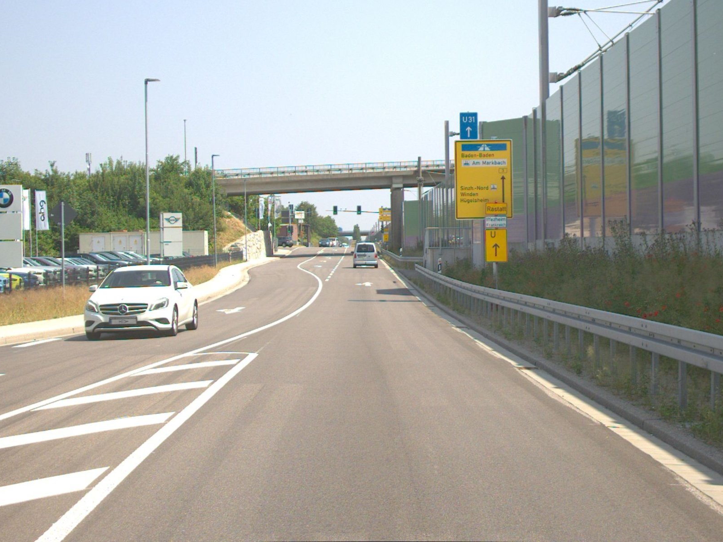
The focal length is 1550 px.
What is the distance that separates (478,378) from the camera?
62.7 feet

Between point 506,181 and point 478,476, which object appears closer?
point 478,476

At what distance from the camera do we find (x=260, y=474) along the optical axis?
1047cm

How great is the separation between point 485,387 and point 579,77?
34.2 metres

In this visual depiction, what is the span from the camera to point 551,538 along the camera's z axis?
26.7 ft

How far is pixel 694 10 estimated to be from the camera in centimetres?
2920

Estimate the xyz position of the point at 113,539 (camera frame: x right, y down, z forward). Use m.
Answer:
(-1.28, 1.38, 8.00)

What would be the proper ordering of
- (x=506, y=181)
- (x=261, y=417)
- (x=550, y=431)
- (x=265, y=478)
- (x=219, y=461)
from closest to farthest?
1. (x=265, y=478)
2. (x=219, y=461)
3. (x=550, y=431)
4. (x=261, y=417)
5. (x=506, y=181)

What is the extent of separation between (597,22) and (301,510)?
4472 centimetres

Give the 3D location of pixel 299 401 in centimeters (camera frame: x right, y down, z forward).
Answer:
(-63, 132, 1573)

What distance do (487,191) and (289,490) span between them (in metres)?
41.7

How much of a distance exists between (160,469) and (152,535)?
2.53m

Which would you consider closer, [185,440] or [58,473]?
[58,473]

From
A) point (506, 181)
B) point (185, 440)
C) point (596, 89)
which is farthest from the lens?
point (506, 181)

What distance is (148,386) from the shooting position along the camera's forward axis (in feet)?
59.4

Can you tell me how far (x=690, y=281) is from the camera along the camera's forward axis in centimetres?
2308

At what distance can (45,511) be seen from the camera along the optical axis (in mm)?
8910

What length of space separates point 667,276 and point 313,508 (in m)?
17.0

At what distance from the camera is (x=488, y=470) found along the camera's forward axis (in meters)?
10.6

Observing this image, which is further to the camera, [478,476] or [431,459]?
[431,459]

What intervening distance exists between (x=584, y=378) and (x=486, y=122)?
33.1 metres

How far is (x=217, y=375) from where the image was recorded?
19453 mm

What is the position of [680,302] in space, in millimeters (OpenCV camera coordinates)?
(4732, 463, 22888)
